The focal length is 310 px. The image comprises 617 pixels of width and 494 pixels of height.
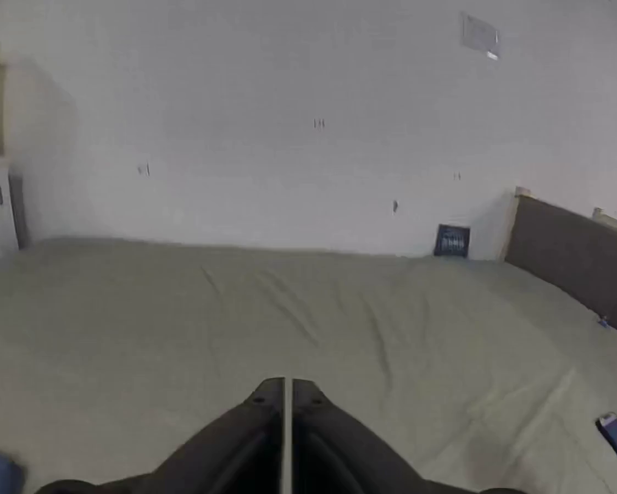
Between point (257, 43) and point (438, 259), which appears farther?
point (438, 259)

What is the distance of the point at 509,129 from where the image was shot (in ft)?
3.81

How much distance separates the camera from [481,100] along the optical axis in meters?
1.10

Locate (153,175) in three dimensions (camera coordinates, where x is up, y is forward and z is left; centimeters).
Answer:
(26.7, 104.0, 56.9)

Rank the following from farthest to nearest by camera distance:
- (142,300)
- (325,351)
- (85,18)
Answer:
(85,18) → (142,300) → (325,351)

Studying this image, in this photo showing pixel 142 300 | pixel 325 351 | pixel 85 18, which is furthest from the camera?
pixel 85 18

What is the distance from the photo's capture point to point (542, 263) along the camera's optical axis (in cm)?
101.5

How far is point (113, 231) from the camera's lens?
3.539 ft

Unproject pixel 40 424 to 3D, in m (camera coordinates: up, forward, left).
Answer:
(-0.262, 0.292, 0.391)

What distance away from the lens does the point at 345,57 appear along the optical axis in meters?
0.99

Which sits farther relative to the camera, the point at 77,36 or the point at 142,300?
the point at 77,36

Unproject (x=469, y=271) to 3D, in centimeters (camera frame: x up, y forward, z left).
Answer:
(-8.8, 106.5, -60.0)

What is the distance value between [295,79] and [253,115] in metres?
0.20

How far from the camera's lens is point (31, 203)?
977 millimetres

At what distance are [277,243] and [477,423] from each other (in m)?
0.92

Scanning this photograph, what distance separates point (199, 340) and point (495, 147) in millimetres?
1358

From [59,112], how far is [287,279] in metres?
1.11

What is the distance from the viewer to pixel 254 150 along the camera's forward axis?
106.6cm

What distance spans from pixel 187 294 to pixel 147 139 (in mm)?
644

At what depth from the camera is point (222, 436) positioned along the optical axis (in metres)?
0.07

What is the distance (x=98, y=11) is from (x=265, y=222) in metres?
1.10

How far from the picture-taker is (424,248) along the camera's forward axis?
1289mm

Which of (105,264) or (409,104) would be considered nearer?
(105,264)
